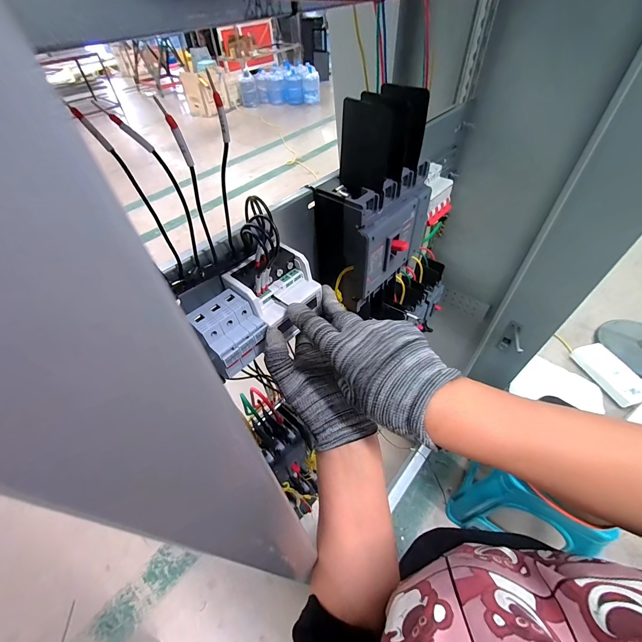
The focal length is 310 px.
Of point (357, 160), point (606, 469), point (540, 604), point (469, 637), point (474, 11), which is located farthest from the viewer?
point (474, 11)

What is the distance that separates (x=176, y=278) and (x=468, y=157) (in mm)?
623

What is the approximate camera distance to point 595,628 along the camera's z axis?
7.01 inches

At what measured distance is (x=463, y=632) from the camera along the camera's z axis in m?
0.182

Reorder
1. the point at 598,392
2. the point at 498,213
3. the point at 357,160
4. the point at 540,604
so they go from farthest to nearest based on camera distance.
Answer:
the point at 598,392
the point at 498,213
the point at 357,160
the point at 540,604

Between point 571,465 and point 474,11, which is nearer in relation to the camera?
point 571,465

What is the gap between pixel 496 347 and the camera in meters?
0.952

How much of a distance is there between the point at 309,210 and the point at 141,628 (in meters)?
1.456

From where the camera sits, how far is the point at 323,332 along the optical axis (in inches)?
10.04

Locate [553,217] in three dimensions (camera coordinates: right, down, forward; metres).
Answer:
(0.426, -0.190, 0.568)

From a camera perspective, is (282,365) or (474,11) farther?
(474,11)

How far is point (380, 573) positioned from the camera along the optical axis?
291mm

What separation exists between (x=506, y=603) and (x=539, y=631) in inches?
0.74

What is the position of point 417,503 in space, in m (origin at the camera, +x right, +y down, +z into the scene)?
(0.382, 0.723, 1.228)

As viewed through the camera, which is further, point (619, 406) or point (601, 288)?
point (601, 288)

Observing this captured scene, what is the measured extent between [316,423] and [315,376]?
0.145ft

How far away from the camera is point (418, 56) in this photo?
0.558 meters

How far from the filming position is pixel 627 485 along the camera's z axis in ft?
0.721

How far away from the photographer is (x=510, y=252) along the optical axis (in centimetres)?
66.7

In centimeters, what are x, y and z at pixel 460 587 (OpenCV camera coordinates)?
(9.2, 17.6, 20.5)

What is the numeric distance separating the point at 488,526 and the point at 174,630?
3.601ft

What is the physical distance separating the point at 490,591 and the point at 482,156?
66.9 cm

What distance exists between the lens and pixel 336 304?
331 millimetres
